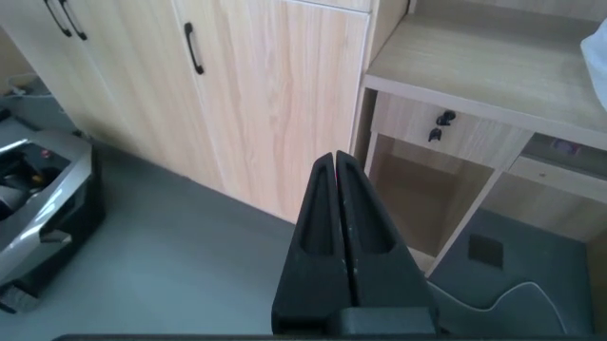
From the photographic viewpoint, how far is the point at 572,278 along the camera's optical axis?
98.2cm

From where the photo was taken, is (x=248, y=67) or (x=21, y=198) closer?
(x=248, y=67)

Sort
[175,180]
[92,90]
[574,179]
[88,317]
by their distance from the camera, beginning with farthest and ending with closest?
[175,180] → [92,90] → [88,317] → [574,179]

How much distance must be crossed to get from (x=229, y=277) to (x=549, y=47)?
3.186ft

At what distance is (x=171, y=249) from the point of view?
102.6 centimetres

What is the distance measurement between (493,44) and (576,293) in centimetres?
81.2

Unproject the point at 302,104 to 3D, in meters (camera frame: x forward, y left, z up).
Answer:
(0.693, 0.001, 0.138)

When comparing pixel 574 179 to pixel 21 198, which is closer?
pixel 574 179

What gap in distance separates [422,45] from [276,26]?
297 millimetres

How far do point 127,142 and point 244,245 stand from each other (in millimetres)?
575

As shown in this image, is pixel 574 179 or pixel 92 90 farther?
pixel 92 90

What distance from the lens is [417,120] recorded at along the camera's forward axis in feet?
2.006

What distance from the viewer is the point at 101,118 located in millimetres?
1123

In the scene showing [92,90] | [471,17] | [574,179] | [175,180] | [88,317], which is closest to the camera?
[574,179]

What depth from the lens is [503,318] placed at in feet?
2.988

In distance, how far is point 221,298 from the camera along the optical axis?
36.55 inches

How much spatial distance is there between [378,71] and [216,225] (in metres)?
0.751

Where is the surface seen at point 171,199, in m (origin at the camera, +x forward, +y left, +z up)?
(1.147, 0.469, -0.110)

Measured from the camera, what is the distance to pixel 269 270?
0.984 meters

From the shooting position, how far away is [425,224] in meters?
0.973

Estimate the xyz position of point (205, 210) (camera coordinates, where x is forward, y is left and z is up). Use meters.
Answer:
(1.118, 0.338, -0.145)

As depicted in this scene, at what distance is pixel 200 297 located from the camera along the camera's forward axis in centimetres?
93.0

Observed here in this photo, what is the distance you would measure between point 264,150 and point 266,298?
43.5 centimetres
